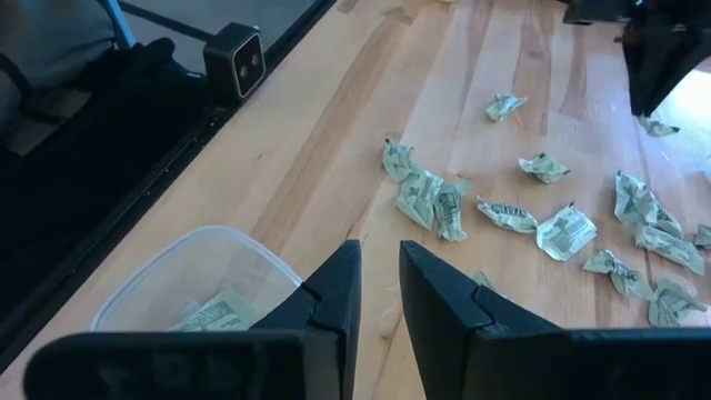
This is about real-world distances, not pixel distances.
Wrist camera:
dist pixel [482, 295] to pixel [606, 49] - 557mm
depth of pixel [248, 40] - 290mm
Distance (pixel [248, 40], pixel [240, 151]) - 89mm
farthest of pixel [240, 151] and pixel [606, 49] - pixel [606, 49]
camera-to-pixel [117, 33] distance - 615mm
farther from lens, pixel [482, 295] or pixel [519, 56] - pixel [519, 56]
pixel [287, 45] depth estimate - 378mm
